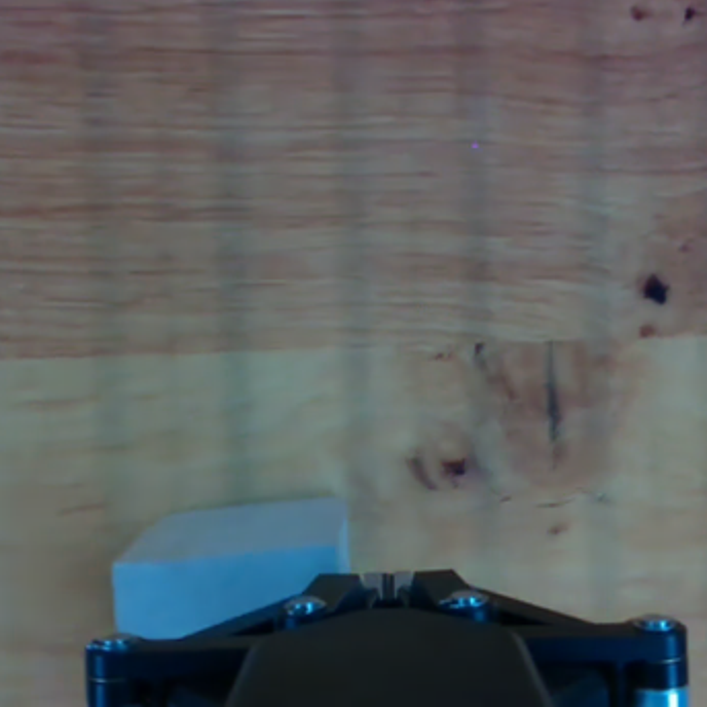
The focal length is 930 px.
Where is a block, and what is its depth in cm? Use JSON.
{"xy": [231, 566], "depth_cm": 23.9}
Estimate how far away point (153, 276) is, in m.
0.303
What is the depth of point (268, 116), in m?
0.303
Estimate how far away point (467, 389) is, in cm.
31.2
